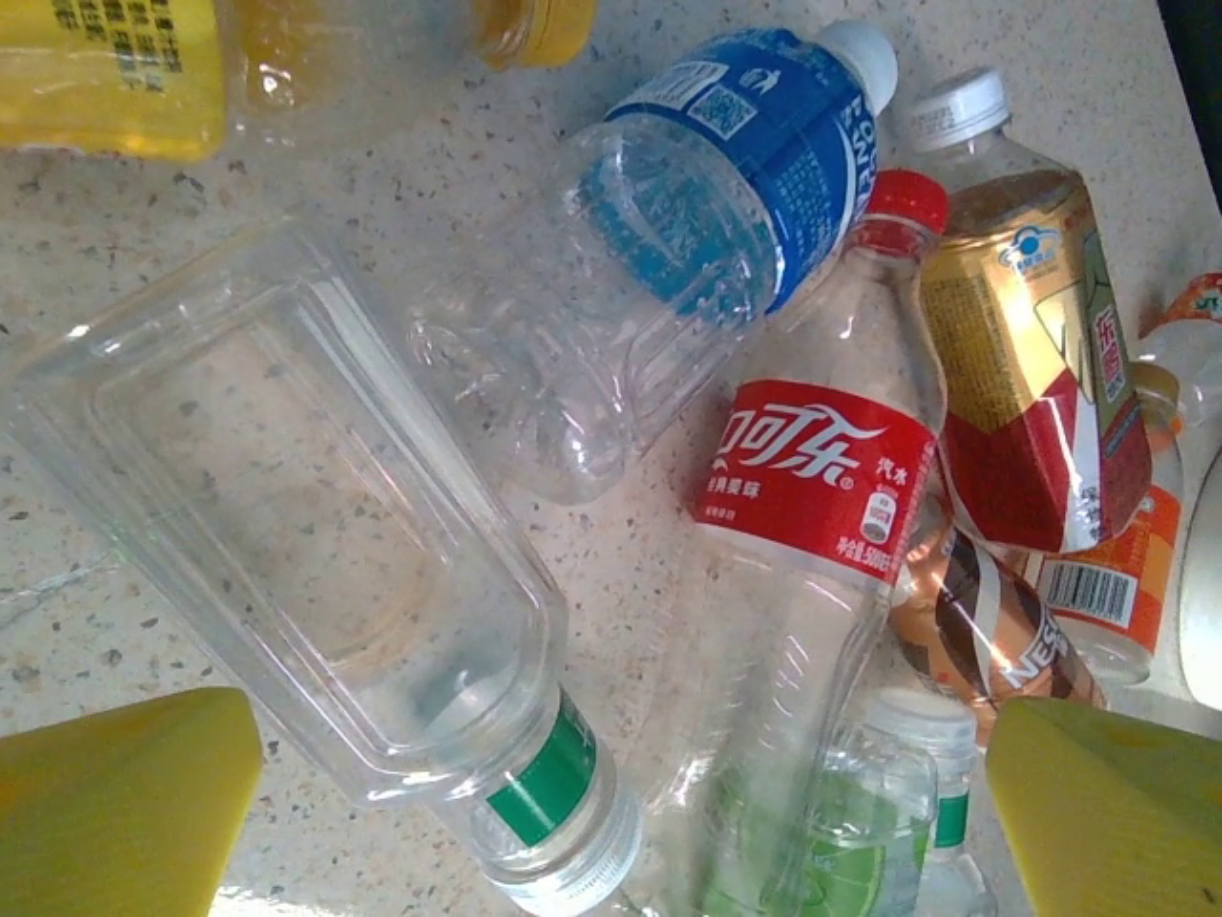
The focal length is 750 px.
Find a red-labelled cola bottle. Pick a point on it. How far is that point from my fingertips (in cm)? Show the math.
Where the fingertips would meet: at (621, 730), depth ≈ 9.3 cm
Red-labelled cola bottle: at (821, 480), depth ≈ 20.0 cm
Forward = object depth - fingertip depth = 20.0 - 9.3 = 10.7 cm
Right of the fingertips ≈ 5.6 cm
Down from the fingertips ≈ -2.8 cm
Straight-line distance = sqrt(forward^2 + right^2 + down^2) = sqrt(10.7^2 + 5.6^2 + (-2.8)^2) = 12.4 cm
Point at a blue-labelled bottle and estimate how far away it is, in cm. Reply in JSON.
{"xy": [736, 161], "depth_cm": 16.0}
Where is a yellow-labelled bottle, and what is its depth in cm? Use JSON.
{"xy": [115, 79], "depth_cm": 10.3}
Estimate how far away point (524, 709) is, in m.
0.147
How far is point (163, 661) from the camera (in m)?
0.157
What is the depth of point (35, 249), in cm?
13.8
